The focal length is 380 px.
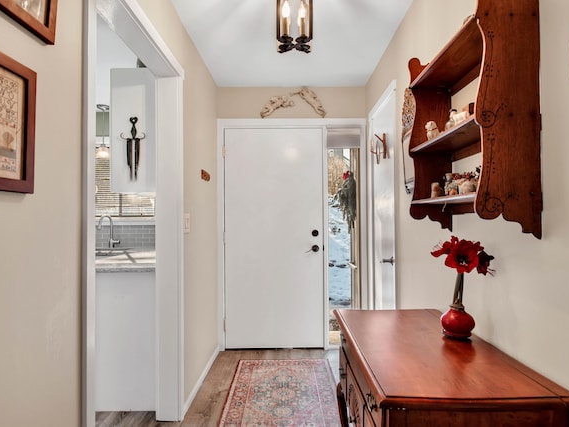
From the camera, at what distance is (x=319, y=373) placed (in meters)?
2.88

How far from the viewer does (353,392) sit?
1.48 metres

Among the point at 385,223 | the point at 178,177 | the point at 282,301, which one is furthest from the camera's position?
the point at 282,301

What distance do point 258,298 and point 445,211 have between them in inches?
85.5

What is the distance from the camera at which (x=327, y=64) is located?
3009 mm

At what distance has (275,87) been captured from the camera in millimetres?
3495

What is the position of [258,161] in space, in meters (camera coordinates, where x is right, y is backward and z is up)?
(-0.24, -3.48, 0.47)

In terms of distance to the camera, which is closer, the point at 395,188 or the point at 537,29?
the point at 537,29

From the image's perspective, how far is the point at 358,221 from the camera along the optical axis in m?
3.43

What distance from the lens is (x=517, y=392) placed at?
3.07 ft

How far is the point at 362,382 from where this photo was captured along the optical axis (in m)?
1.27

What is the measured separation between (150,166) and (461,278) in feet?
6.11

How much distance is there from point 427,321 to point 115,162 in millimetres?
2015

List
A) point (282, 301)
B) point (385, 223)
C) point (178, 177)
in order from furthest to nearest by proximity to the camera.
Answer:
point (282, 301) → point (385, 223) → point (178, 177)

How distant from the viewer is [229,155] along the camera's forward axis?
347 cm

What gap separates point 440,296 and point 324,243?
5.69ft

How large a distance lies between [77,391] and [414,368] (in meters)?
1.02

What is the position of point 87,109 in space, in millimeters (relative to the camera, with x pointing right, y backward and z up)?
(-621, -1216, 328)

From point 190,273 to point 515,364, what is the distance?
1903mm

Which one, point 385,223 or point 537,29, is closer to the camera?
point 537,29

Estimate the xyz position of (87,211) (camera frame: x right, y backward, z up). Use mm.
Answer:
(-625, -1223, 6)

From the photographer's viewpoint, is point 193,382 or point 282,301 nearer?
point 193,382

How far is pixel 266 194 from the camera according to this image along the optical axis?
346 centimetres
